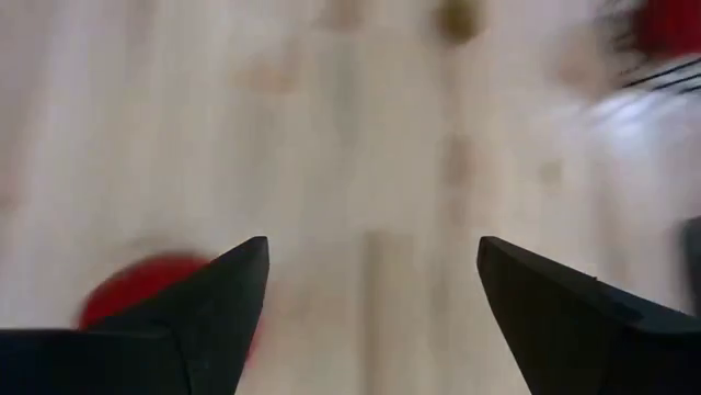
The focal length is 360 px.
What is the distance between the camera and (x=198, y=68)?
0.685 ft

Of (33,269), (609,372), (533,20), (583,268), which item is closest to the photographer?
(609,372)

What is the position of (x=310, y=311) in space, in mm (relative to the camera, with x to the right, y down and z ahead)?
(-21, 62, 192)

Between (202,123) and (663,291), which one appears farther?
(663,291)

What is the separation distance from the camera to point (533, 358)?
0.081m

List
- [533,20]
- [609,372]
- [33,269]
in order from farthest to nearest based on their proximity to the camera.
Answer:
[533,20] > [33,269] > [609,372]

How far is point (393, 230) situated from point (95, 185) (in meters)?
0.162

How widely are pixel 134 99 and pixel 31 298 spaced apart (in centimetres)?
11.2

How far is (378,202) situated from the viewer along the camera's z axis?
0.211 m

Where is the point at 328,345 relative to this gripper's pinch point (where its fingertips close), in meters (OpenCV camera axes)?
(-0.022, 0.061, 0.081)

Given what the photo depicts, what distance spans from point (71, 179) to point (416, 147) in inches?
7.54

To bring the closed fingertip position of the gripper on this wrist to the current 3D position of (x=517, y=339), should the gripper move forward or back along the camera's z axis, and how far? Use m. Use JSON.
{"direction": "back", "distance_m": 0.022}

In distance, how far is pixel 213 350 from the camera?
0.235 ft

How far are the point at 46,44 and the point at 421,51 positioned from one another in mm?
220

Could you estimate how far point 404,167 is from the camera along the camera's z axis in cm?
21.9

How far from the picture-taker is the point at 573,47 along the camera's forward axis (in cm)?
26.2

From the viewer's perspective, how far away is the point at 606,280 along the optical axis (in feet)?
0.747

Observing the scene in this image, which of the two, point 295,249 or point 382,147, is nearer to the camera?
point 295,249

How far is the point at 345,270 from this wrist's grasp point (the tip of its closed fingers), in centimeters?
9.4

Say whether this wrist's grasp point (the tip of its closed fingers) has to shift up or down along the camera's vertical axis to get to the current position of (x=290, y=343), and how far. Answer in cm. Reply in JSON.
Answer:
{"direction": "down", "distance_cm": 5.9}

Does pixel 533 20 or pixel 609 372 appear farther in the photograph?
pixel 533 20

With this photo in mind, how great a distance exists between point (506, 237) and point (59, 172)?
25.4 cm

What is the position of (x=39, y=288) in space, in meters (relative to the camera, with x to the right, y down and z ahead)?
(-0.150, 0.045, 0.172)

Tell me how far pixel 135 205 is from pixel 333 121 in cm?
11.8

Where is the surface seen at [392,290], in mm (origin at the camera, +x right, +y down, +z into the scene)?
(24, 53, 202)

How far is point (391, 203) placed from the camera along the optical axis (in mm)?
213

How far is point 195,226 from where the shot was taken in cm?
19.0
